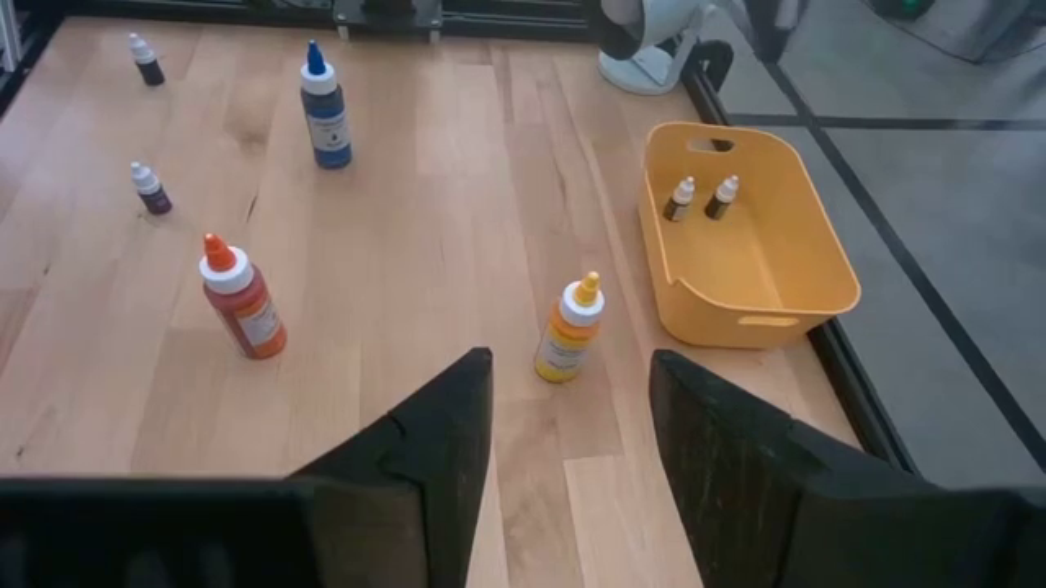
Out of the orange bottle near (234, 283) and the yellow-orange bin near (754, 278), the one further from the camera is the yellow-orange bin.
The distance between the lens and the yellow bottle near (572, 329) is 346 mm.
The physical width of the orange bottle near (234, 283) comes out to 33 mm.
The span of the yellow bottle near (572, 329) from edge to edge is 33 mm.
